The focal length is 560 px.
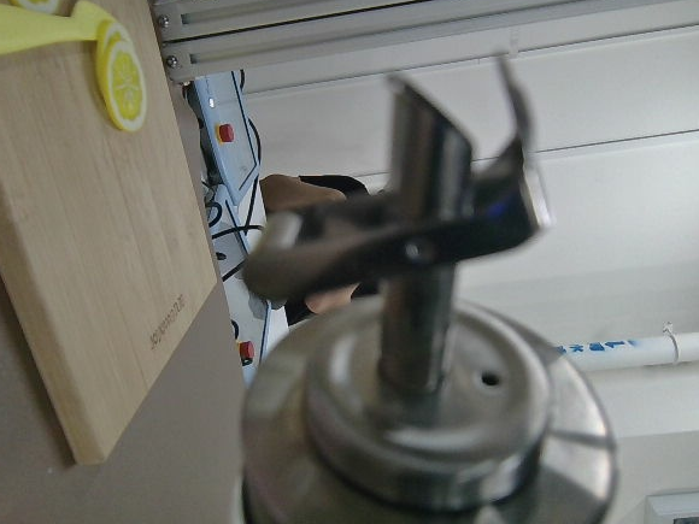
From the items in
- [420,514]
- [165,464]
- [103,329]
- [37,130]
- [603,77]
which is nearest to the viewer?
[420,514]

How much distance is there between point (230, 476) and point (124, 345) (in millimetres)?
259

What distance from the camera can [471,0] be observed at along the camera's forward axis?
0.462 m

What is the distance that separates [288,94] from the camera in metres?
2.350

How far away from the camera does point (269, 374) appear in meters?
0.187

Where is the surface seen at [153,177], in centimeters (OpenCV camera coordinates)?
(-14.4, -6.2, 40.6)

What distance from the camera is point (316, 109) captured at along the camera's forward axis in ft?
7.780

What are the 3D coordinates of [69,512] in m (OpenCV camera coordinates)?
(-0.147, 0.132, 0.290)

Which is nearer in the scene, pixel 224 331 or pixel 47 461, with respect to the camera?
pixel 47 461

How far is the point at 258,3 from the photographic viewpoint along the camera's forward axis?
0.467m

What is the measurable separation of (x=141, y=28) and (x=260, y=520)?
15.14 inches

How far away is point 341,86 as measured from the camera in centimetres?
233.2

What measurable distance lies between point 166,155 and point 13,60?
174mm

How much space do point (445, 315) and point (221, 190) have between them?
762 mm

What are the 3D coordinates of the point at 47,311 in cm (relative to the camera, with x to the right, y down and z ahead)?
(-14.8, 2.4, 27.0)

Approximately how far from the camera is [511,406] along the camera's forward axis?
15.6 centimetres

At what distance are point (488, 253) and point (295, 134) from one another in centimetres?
236.2

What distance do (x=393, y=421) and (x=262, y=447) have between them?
41 millimetres

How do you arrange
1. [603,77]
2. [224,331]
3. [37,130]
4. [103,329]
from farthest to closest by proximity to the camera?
[603,77]
[224,331]
[103,329]
[37,130]

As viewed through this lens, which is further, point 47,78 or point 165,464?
point 165,464

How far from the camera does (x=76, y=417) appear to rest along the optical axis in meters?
0.291

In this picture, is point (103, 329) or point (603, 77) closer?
point (103, 329)

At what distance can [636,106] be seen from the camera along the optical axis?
231.0 centimetres
